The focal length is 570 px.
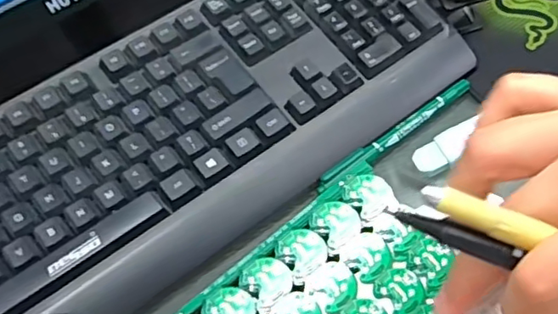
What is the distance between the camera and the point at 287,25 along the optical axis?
42.0cm

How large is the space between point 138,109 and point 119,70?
0.03 meters

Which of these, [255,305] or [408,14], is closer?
[255,305]

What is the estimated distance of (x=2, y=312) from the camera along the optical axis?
343 mm

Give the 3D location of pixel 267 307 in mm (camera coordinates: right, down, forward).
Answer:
(-4, 68, 257)

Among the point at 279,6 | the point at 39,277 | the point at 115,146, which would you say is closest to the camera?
the point at 39,277

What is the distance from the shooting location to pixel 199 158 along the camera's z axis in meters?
0.38

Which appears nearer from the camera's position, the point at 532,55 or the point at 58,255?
the point at 58,255

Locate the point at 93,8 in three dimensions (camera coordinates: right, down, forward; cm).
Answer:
(-14.4, -11.8, 50.3)

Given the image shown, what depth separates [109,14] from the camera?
51.0 centimetres

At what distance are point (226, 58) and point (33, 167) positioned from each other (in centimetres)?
13.7

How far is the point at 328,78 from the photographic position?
40.0cm

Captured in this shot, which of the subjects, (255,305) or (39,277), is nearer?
(255,305)

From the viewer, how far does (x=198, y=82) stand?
400 millimetres

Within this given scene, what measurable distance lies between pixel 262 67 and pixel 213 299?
7.63 inches

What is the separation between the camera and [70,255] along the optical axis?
0.35m

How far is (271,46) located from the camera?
41.5 cm

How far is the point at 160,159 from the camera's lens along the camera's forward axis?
1.237 ft

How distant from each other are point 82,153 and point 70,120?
0.03 m

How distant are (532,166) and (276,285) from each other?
0.420 ft

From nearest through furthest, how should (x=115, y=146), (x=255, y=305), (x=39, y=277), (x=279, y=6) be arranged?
1. (x=255, y=305)
2. (x=39, y=277)
3. (x=115, y=146)
4. (x=279, y=6)

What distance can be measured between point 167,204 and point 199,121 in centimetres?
5.9

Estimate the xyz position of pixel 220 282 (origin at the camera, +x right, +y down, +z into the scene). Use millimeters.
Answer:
(-25, 57, 266)
